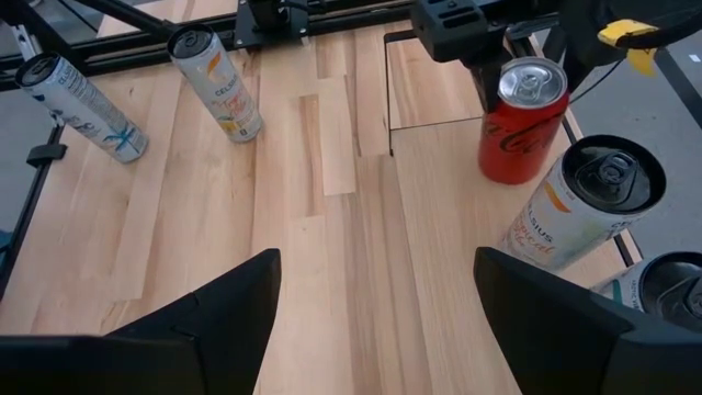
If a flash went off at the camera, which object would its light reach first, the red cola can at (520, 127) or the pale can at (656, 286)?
The pale can.
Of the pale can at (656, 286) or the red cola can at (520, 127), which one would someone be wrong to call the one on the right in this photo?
The red cola can.
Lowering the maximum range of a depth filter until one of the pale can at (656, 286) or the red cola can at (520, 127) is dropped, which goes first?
The red cola can.
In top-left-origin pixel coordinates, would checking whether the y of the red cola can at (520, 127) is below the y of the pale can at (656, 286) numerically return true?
Yes.
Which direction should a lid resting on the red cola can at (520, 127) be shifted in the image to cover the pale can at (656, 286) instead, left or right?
Right.
